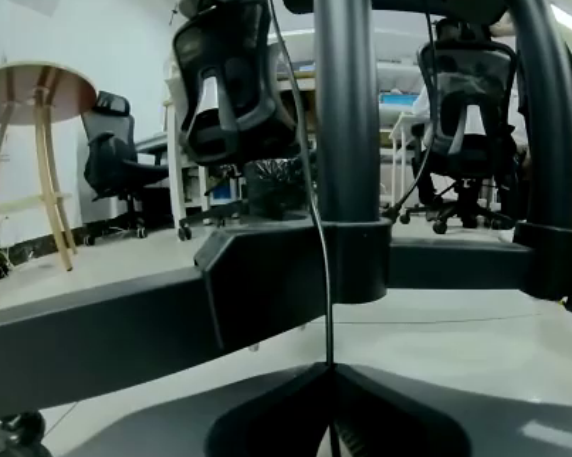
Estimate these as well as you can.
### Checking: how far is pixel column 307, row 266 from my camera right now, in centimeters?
approximately 13.1 centimeters

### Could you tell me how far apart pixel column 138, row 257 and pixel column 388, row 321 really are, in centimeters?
approximately 84.6 centimeters

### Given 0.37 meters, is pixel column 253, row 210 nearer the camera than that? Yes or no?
no

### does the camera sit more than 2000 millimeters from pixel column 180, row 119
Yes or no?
no

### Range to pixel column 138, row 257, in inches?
approximately 29.1 inches

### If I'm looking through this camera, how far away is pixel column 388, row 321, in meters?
approximately 0.241 meters

